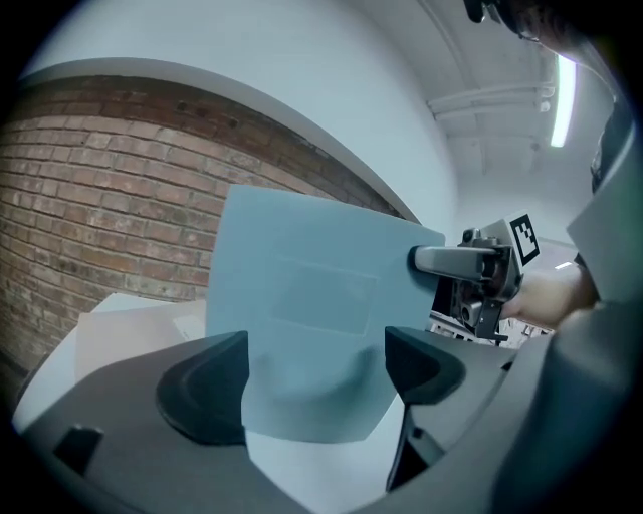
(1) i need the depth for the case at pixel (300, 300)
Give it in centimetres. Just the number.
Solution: 13.2
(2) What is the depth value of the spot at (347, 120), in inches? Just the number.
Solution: 17.9
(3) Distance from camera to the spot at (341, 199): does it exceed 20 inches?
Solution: yes
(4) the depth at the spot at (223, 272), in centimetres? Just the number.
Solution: 13.1
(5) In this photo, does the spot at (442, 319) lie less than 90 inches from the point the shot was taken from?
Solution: yes
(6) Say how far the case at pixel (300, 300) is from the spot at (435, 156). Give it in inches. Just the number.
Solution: 69.4
